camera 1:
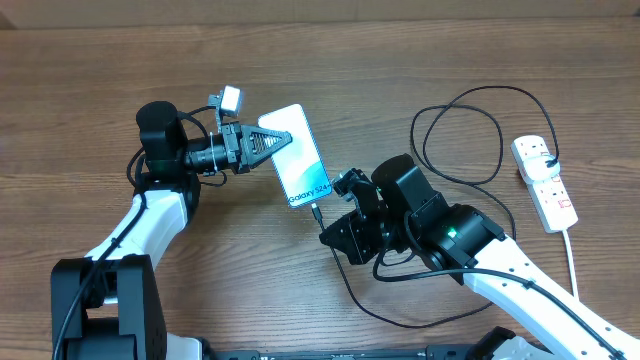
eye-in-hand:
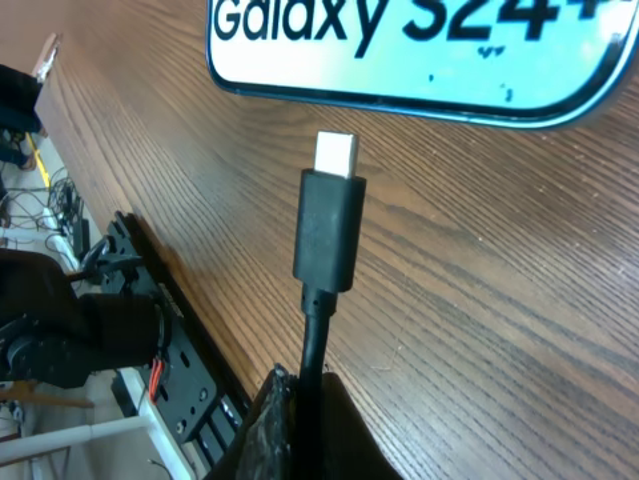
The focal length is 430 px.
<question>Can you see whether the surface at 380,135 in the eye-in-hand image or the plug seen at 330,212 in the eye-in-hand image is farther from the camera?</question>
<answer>surface at 380,135 in the eye-in-hand image</answer>
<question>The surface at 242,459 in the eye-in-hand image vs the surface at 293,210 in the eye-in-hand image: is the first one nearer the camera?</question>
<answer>Yes</answer>
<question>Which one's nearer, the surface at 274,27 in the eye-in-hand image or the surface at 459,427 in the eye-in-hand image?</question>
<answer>surface at 274,27 in the eye-in-hand image</answer>
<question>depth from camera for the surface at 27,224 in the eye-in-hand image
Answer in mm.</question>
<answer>2959</answer>
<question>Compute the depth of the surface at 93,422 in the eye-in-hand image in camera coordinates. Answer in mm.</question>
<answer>2045</answer>
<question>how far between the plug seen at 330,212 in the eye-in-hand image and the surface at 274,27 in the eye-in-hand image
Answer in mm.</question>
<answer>35</answer>
